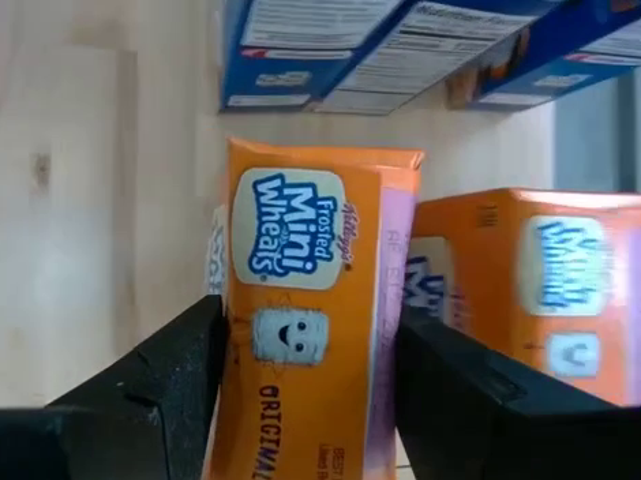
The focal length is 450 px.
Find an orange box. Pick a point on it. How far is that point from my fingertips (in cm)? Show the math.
Where the fingertips would meet: pixel (309, 317), depth ≈ 10.9 cm
Orange box: pixel (302, 340), depth ≈ 8.4 cm
Ahead = object depth − fingertip depth = 8.4 − 10.9 = -2.5 cm
Right of the fingertips ≈ -0.4 cm
Down from the fingertips ≈ 0.0 cm
Total distance = √(ahead² + right² + down²) = √((-2.5)² + (-0.4)² + 0.0²) = 2.5 cm
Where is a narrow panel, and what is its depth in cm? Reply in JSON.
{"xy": [389, 287], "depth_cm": 8.5}
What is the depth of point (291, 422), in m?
0.08
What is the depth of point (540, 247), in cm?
9.7
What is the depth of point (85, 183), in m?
0.23
